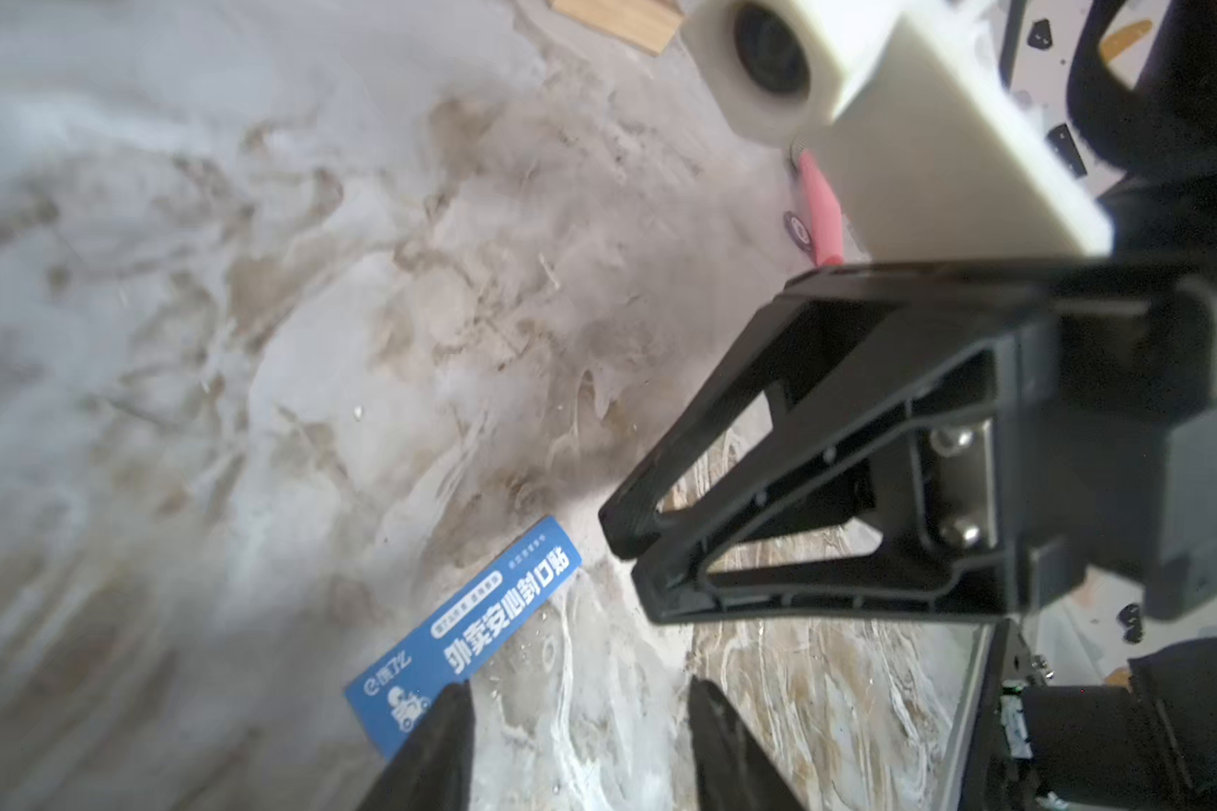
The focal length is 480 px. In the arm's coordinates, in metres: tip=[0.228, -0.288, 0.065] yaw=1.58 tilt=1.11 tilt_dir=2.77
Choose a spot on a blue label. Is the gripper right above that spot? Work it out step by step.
Blue label: at (446, 650)
Where the gripper would land: (470, 710)
Offset right in the image ≈ -0.010 m
Offset up in the image ≈ 0.014 m
Image right, in the arm's axes = (cos(yaw), sin(yaw)) = (cos(1.58), sin(1.58)) = (-0.009, 1.000)
Image up, in the arm's axes = (-sin(yaw), cos(yaw)) = (-1.000, -0.009)
Move = offset right × image right + offset up × image up = -0.010 × (-0.009, 1.000) + 0.014 × (-1.000, -0.009) = (-0.014, -0.010) m
Goal = tip + move = (0.228, -0.288) + (-0.014, -0.010) = (0.214, -0.298) m
Length of the move = √((-0.014)² + (-0.010)²) = 0.017 m
Lined up (within 0.02 m)? 0.017 < 0.02, so yes
